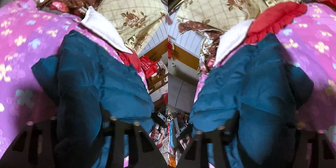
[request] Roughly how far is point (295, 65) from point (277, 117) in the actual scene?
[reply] around 13.0 centimeters
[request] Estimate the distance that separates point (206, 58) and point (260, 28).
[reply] around 74.9 centimeters
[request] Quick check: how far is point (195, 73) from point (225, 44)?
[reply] around 131.0 centimeters
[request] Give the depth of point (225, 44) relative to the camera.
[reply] around 49.3 centimeters
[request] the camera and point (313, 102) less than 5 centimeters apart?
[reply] nope
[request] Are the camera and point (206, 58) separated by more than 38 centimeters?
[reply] yep
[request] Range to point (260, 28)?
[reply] around 28.7 centimeters
